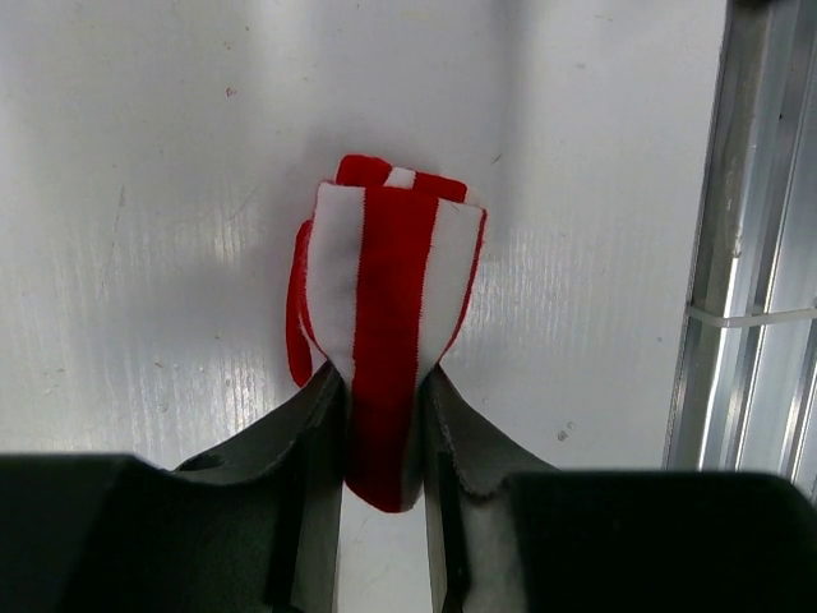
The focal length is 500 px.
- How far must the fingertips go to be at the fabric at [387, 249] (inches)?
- 2 inches.
